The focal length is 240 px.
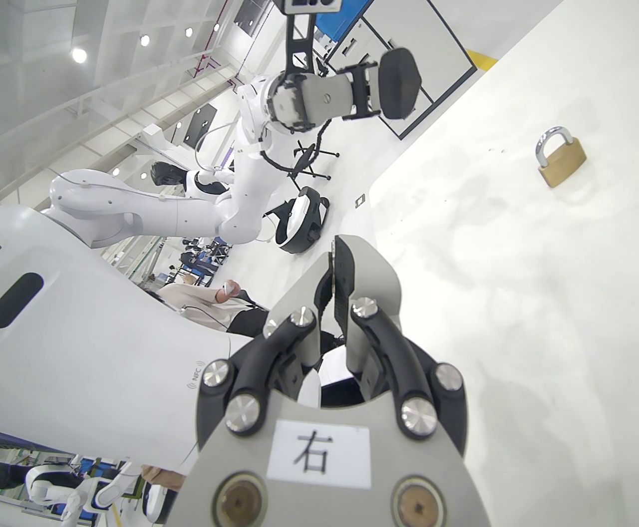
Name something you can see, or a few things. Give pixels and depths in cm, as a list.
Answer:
- brass padlock (560, 157): 22.8 cm

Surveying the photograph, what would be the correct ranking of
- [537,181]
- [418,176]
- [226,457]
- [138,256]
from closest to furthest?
[226,457] < [537,181] < [418,176] < [138,256]

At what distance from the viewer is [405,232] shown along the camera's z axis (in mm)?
418

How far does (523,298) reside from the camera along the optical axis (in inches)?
8.95

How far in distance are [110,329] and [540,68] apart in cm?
72.2

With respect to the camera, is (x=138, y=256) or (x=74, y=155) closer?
(x=74, y=155)

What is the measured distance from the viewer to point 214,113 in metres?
4.60

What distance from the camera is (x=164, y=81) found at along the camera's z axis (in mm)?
4001

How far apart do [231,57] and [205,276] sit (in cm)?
433.7

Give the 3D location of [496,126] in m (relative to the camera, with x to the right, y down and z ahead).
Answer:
(0.272, -0.192, 0.357)

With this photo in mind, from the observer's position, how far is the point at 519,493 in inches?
6.27

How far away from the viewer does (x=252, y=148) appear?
15.35 inches

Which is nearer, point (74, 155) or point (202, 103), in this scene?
point (74, 155)

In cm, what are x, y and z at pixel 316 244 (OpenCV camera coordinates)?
(-3.1, -5.2, 200.2)

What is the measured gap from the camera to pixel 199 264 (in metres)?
4.10

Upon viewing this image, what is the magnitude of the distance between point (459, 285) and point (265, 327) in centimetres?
28.0

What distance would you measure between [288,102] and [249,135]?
162 millimetres

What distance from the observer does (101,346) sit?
28.6cm
